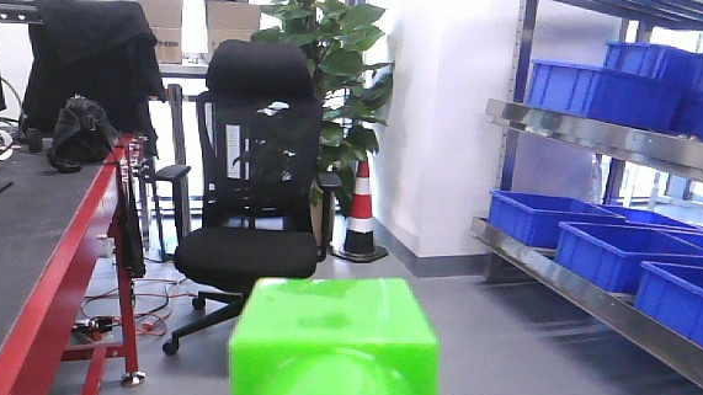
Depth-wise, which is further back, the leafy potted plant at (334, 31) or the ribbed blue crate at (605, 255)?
The leafy potted plant.
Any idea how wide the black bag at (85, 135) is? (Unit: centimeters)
About 15.9 cm.
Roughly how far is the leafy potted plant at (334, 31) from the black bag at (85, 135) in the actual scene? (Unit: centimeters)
About 162.1 cm.
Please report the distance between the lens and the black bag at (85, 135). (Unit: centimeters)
About 165.3 cm.
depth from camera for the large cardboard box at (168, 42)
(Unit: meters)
About 2.824 m.
